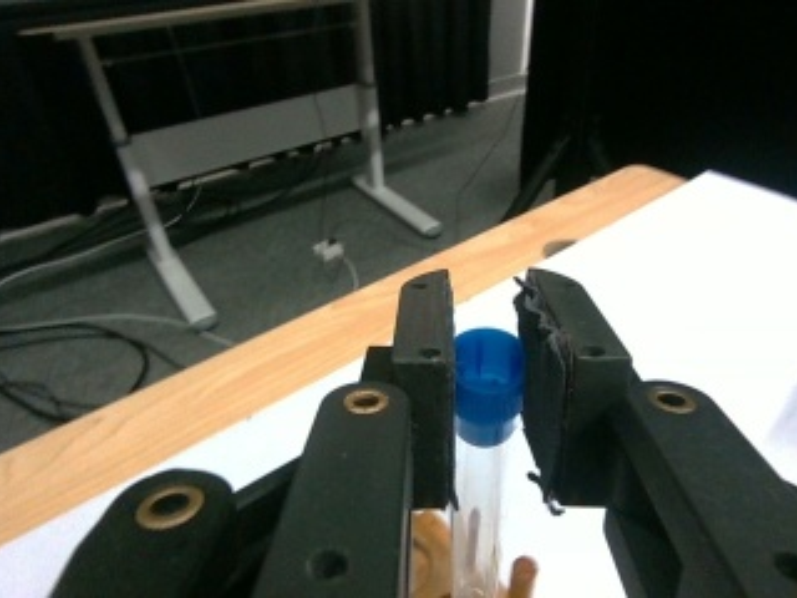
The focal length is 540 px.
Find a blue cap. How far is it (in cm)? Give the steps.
Position in the image: (489, 355)
Endpoints: (489, 330), (489, 444)
Apparent span = 444 - 330 = 114 px
Real span ≈ 2.0 cm
Depth = focal length · real span / apparent span = 540 · 2.0 / 114 = 9.5 cm
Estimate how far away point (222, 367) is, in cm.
43.4
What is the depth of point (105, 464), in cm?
36.1
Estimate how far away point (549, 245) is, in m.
0.570
